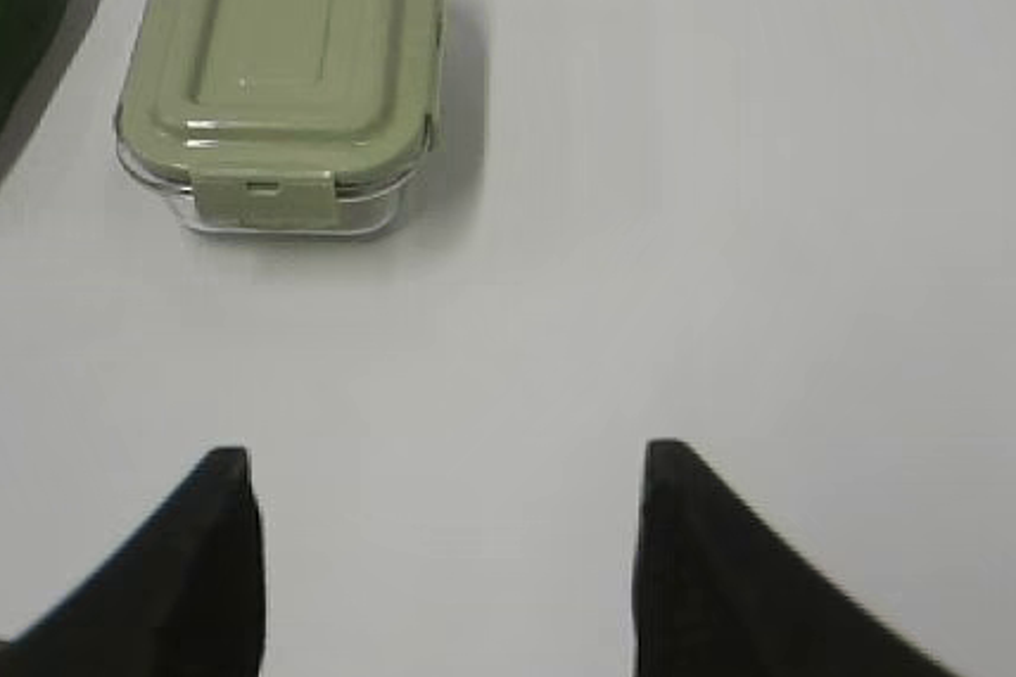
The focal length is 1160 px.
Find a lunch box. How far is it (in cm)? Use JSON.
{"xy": [288, 51], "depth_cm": 39.1}
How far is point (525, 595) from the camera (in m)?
0.34
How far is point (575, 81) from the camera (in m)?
0.46
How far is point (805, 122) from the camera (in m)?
0.44
